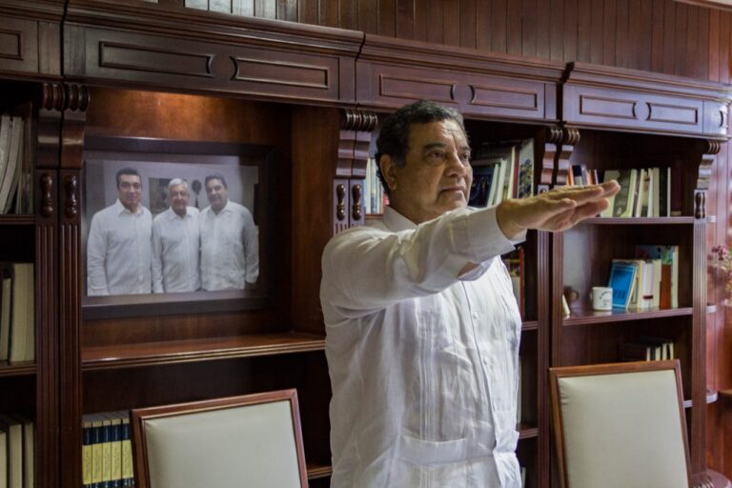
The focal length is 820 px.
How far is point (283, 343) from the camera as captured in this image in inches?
100

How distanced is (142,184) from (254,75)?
52cm

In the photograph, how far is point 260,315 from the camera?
2.80 meters

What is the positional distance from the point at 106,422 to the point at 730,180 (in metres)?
3.08

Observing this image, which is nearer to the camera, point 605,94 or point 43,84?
point 43,84

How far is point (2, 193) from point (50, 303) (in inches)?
12.9

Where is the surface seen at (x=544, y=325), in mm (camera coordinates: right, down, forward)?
(685, 312, 3133)

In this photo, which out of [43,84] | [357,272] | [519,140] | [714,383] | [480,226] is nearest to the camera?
[480,226]

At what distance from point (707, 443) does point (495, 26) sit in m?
2.29

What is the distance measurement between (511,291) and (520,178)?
4.80 feet

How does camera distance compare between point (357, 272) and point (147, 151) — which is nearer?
point (357, 272)

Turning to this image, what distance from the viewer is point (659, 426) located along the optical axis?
7.11 feet

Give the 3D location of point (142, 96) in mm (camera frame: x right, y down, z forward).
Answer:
(-699, -461, 2559)

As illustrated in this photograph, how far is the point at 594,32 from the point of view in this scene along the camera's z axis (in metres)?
3.45

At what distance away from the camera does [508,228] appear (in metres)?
1.09

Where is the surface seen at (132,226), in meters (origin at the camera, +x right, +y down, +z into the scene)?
(-0.73, -0.06, 2.56)

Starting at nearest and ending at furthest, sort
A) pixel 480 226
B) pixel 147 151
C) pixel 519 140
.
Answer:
pixel 480 226 < pixel 147 151 < pixel 519 140

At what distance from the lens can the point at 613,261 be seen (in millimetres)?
3674

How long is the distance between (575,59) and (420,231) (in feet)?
7.95

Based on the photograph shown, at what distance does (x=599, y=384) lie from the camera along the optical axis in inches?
84.0

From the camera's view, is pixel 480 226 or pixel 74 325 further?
pixel 74 325

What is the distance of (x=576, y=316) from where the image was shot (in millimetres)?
3252

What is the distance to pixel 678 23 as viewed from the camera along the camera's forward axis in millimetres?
3723
